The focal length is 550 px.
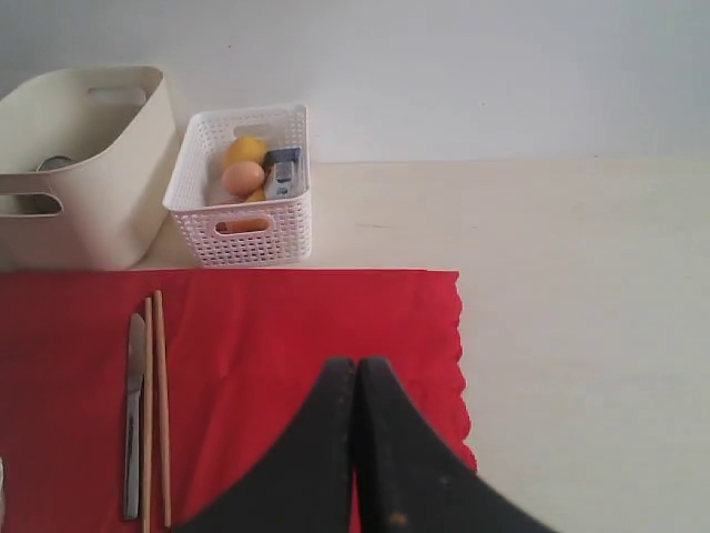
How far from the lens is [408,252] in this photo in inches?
23.37

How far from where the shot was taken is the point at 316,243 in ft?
2.02

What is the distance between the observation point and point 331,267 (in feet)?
1.92

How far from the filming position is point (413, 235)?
61.6 cm

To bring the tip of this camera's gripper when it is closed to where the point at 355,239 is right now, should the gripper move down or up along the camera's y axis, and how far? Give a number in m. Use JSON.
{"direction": "up", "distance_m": 0.040}

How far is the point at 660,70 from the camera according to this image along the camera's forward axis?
2.057 feet

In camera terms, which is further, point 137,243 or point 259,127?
point 259,127

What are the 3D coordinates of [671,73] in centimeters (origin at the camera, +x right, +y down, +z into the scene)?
(36.4, -19.5, 62.9)

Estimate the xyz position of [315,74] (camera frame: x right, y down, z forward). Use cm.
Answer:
(-4.5, -20.8, 67.1)

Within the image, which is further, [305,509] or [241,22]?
[241,22]

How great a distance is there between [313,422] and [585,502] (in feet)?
1.22

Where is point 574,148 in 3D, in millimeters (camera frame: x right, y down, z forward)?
(284, -124, 704)

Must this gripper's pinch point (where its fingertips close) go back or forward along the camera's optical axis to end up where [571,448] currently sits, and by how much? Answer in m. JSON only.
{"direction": "forward", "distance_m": 0.294}

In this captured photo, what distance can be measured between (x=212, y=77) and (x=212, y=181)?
0.425ft

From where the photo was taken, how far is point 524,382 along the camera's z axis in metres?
0.46

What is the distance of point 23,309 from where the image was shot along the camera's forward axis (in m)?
0.55

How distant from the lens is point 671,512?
374 millimetres

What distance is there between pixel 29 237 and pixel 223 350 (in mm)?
239

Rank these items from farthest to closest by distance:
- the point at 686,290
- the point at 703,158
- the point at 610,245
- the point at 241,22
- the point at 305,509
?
the point at 703,158, the point at 241,22, the point at 610,245, the point at 686,290, the point at 305,509

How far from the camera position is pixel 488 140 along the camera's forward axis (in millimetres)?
708

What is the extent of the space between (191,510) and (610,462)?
0.31 metres

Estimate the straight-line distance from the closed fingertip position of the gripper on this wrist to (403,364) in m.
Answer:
0.36

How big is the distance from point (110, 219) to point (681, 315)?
0.55 metres

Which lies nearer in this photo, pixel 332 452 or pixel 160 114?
pixel 332 452

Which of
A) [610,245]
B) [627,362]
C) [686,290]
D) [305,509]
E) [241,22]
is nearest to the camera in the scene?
[305,509]

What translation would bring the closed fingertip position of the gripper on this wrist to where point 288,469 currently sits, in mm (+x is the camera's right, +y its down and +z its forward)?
(-10, -3, -46)

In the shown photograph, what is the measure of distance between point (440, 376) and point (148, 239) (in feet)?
1.19
